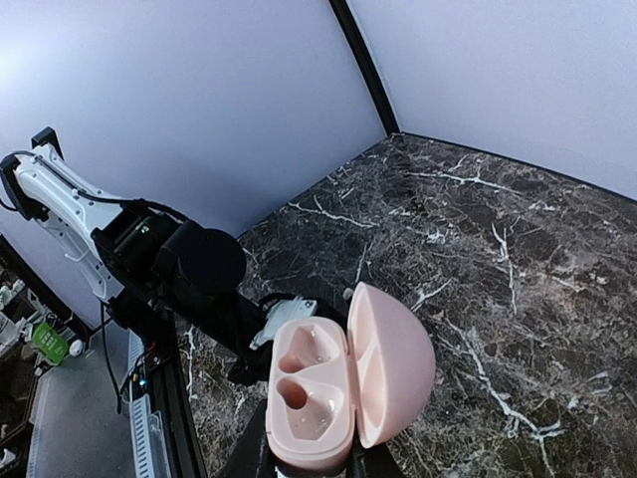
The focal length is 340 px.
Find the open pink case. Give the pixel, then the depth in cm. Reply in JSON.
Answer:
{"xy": [309, 398], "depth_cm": 7.9}

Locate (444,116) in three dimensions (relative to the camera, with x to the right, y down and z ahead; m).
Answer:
(0.308, -0.281, 0.702)

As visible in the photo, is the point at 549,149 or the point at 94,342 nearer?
the point at 549,149

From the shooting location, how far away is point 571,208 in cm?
41.1

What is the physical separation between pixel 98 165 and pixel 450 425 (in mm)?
791

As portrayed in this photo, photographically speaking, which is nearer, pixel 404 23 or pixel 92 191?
pixel 92 191

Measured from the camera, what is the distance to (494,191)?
1.714 feet

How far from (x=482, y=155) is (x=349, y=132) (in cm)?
37.9

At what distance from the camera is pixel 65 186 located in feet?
1.04

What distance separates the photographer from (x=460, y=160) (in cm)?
64.0

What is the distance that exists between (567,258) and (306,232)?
1.563 feet

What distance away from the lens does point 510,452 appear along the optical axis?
0.783 feet

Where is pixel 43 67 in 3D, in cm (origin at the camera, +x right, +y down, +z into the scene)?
(-56.9, -36.9, 51.1)

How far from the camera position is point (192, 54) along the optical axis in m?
0.65

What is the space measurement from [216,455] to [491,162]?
0.67 meters

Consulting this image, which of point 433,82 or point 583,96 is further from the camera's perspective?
point 433,82

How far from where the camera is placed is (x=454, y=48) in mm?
547

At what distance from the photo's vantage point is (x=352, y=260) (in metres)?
0.56
